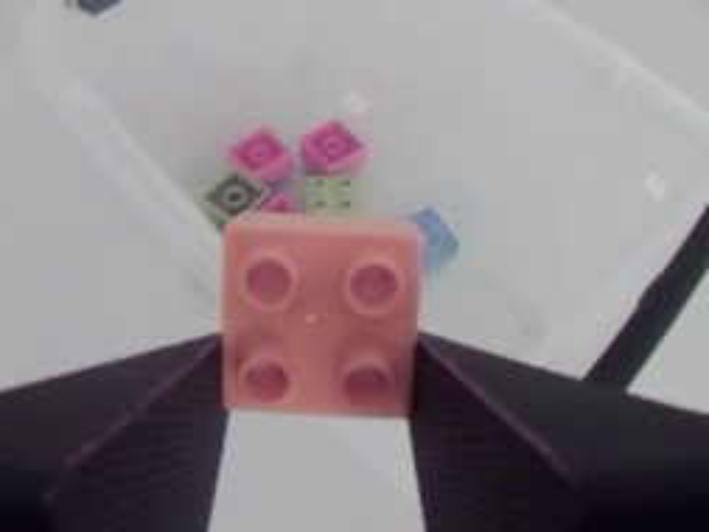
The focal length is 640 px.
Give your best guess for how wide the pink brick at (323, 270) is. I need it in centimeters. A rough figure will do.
I'd put it at 3 centimeters.
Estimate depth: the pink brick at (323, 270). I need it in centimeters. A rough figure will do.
It's 9 centimeters away.
